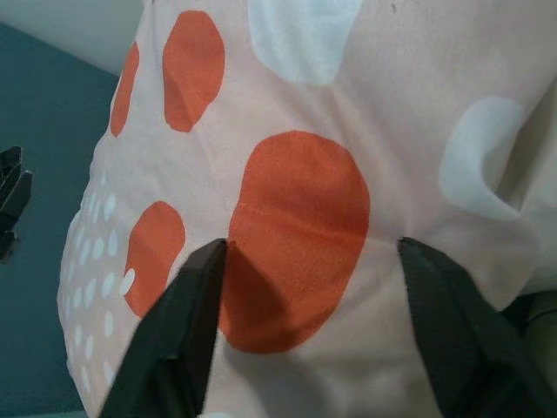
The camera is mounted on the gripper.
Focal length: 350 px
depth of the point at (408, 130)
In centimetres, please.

9.1 cm.

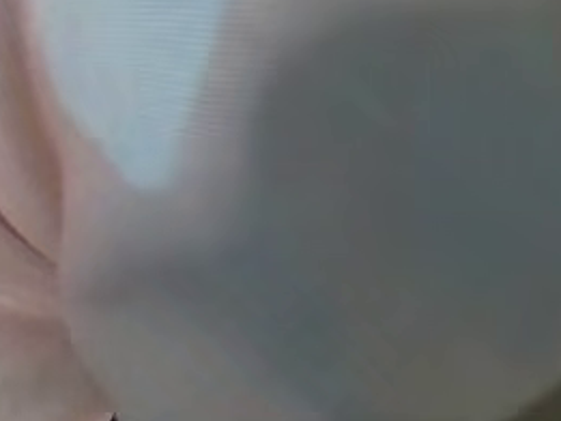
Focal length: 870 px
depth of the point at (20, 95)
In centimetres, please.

7.0 cm.

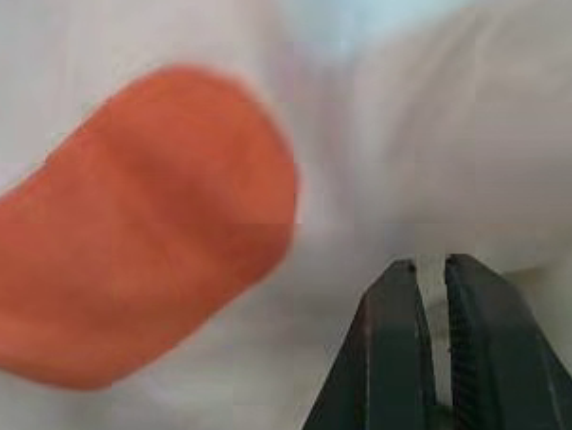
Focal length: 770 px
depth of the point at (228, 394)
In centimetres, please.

12.4 cm.

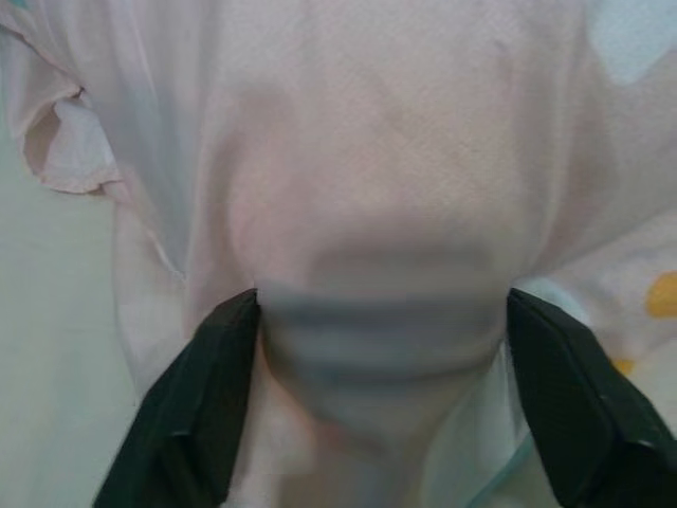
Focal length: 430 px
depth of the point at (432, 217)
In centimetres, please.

7.9 cm.

